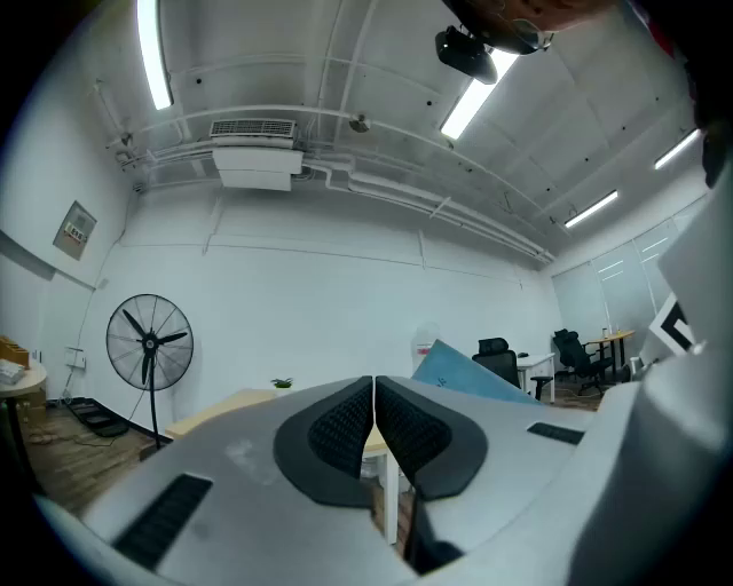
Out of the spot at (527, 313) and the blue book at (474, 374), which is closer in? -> blue book at (474, 374)
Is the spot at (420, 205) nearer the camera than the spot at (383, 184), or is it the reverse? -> spot at (383, 184)
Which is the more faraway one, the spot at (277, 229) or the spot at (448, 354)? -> spot at (277, 229)
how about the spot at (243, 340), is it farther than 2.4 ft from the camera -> yes
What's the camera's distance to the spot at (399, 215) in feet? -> 7.6
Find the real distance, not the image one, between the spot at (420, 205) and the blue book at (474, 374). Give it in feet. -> 7.0
